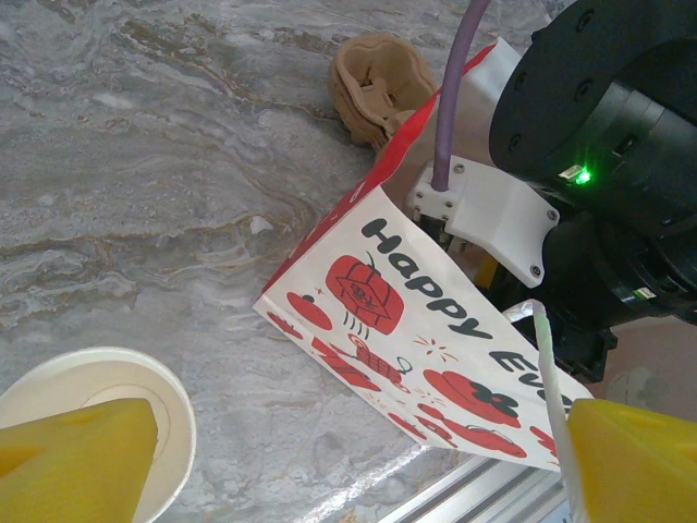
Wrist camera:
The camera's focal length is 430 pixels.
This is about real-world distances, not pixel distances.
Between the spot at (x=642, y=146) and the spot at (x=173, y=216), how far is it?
~36.8cm
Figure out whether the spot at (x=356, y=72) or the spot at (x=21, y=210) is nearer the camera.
the spot at (x=21, y=210)
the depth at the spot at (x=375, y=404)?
~39.1cm
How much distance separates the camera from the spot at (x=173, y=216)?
~39.1cm
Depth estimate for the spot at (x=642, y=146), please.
~11.6cm
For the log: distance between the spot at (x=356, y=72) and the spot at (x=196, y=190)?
~20.8cm
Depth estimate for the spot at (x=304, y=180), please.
~44.9cm
